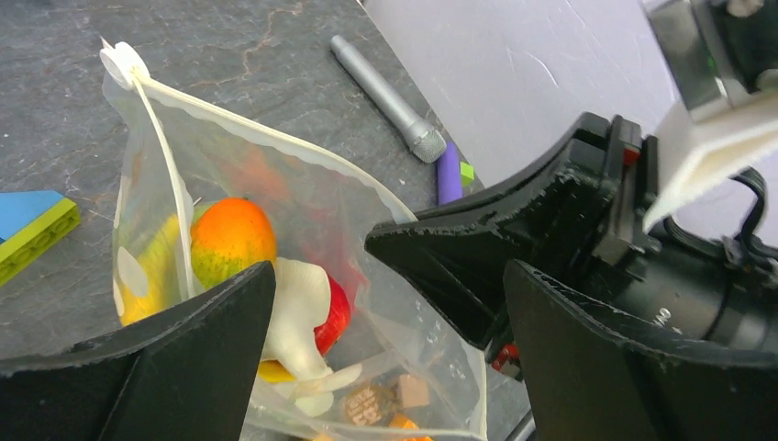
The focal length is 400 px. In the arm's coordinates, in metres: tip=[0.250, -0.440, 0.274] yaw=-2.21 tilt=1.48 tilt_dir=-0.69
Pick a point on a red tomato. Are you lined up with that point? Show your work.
Red tomato: at (338, 311)
Going straight down, the gripper lands at: (282, 359)
Error right in the image ≈ 0.033 m
Error up in the image ≈ 0.036 m
Image right, in the arm's axes = (cos(yaw), sin(yaw)) = (cos(-2.21), sin(-2.21)) = (-0.597, -0.803)
Image up, in the arm's axes = (-sin(yaw), cos(yaw)) = (0.803, -0.597)
Move = error right × image right + error up × image up = 0.033 × (-0.597, -0.803) + 0.036 × (0.803, -0.597) = (0.009, -0.048) m
Target = tip + move = (0.250, -0.440) + (0.009, -0.048) = (0.259, -0.488) m
Length of the move = √(0.009² + (-0.048)²) = 0.049 m
Lined up (within 0.02 m)? 0.049 ≥ 0.02, so no
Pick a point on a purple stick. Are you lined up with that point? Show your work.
Purple stick: at (448, 177)
Going straight down, the gripper lands at: (282, 359)
Error right in the image ≈ 0.211 m
Error up in the image ≈ 0.290 m
Image right, in the arm's axes = (cos(yaw), sin(yaw)) = (cos(-2.21), sin(-2.21)) = (-0.597, -0.803)
Image up, in the arm's axes = (-sin(yaw), cos(yaw)) = (0.803, -0.597)
Move = error right × image right + error up × image up = 0.211 × (-0.597, -0.803) + 0.290 × (0.803, -0.597) = (0.107, -0.343) m
Target = tip + move = (0.250, -0.440) + (0.107, -0.343) = (0.357, -0.783) m
Length of the move = √(0.107² + (-0.343)²) = 0.359 m
Lined up (within 0.02 m)? 0.359 ≥ 0.02, so no
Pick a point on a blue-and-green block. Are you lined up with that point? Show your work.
Blue-and-green block: at (32, 225)
Going straight down, the gripper lands at: (282, 359)
Error right in the image ≈ -0.178 m
Error up in the image ≈ 0.092 m
Image right, in the arm's axes = (cos(yaw), sin(yaw)) = (cos(-2.21), sin(-2.21)) = (-0.597, -0.803)
Image up, in the arm's axes = (-sin(yaw), cos(yaw)) = (0.803, -0.597)
Move = error right × image right + error up × image up = -0.178 × (-0.597, -0.803) + 0.092 × (0.803, -0.597) = (0.180, 0.088) m
Target = tip + move = (0.250, -0.440) + (0.180, 0.088) = (0.430, -0.352) m
Length of the move = √(0.180² + 0.088²) = 0.200 m
Lined up (within 0.02 m)? 0.200 ≥ 0.02, so no
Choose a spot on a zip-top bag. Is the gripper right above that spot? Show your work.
Zip-top bag: at (408, 335)
Going straight down, the gripper lands at: (282, 359)
Error right in the image ≈ 0.061 m
Error up in the image ≈ 0.010 m
Image right, in the arm's axes = (cos(yaw), sin(yaw)) = (cos(-2.21), sin(-2.21)) = (-0.597, -0.803)
Image up, in the arm's axes = (-sin(yaw), cos(yaw)) = (0.803, -0.597)
Move = error right × image right + error up × image up = 0.061 × (-0.597, -0.803) + 0.010 × (0.803, -0.597) = (-0.028, -0.055) m
Target = tip + move = (0.250, -0.440) + (-0.028, -0.055) = (0.222, -0.495) m
Length of the move = √((-0.028)² + (-0.055)²) = 0.062 m
Lined up (within 0.02 m)? 0.062 ≥ 0.02, so no
